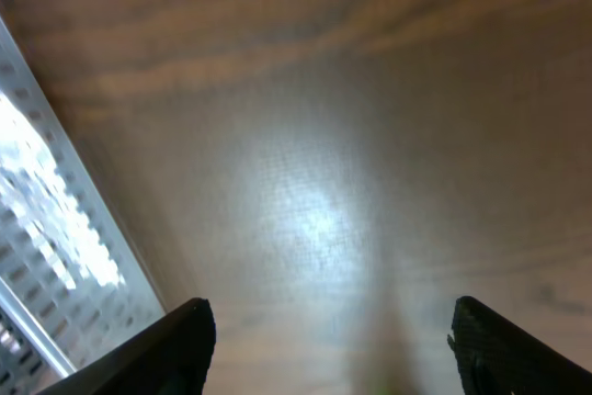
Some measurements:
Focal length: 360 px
> What's the approach distance from the fingertips to the white basket located at [34, 229]? Tell me briefly.
About 10.8 centimetres, forward only.
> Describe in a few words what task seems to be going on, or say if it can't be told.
Unclear; gripper is over a table
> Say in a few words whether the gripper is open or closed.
Open
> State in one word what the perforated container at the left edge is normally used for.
Storage
> distance left right from fingers to the white basket located at [34, 229]? Reply in plain English.
For the white basket located at [34, 229]: 17.3 centimetres to the left.
